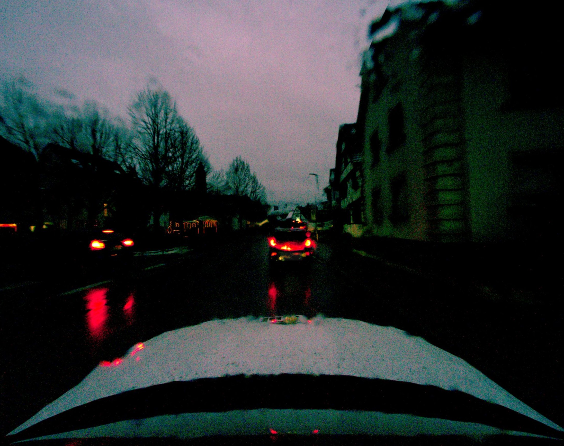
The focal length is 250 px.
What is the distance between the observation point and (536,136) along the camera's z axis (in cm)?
639

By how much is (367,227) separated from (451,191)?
22.6 feet

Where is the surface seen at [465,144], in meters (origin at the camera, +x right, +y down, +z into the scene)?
(4.67, -1.97, 6.44)

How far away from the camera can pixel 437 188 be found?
6.55 metres

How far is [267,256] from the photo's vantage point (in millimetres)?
8574

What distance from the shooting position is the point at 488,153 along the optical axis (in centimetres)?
646

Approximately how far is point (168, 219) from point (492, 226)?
169ft

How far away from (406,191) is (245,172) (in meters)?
32.5

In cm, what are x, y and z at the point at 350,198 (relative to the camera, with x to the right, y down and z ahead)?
(507, -178, 1858)

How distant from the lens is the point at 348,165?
1859 centimetres

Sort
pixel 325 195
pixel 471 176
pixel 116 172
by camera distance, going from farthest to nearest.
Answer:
pixel 325 195
pixel 116 172
pixel 471 176

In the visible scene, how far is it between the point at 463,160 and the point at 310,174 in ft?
57.8

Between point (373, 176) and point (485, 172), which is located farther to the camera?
point (373, 176)

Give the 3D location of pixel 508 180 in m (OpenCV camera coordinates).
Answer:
(5.72, -1.05, 6.43)

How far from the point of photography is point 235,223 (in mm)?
66848

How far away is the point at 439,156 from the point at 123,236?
966 centimetres

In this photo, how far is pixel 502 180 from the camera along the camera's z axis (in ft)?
21.1

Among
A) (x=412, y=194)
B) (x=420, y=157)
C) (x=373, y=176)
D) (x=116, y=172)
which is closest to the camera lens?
(x=420, y=157)

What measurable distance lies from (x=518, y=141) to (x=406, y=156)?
2.68 metres

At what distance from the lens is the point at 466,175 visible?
6462 mm

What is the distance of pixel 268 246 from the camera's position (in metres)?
8.72

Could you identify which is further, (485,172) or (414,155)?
(414,155)

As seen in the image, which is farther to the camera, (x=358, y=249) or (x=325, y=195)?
(x=325, y=195)
